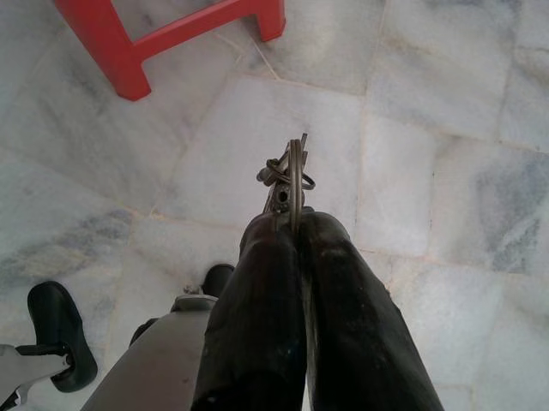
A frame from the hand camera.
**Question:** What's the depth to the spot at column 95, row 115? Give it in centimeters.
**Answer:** About 63.8 centimeters

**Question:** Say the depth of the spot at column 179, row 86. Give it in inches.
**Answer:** About 25.6 inches

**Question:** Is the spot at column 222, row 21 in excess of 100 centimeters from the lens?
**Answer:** No

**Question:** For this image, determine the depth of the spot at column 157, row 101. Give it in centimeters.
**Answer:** About 64.6 centimeters

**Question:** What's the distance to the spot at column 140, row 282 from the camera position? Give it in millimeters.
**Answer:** About 629 millimeters

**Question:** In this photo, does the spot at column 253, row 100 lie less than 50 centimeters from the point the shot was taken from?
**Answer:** No

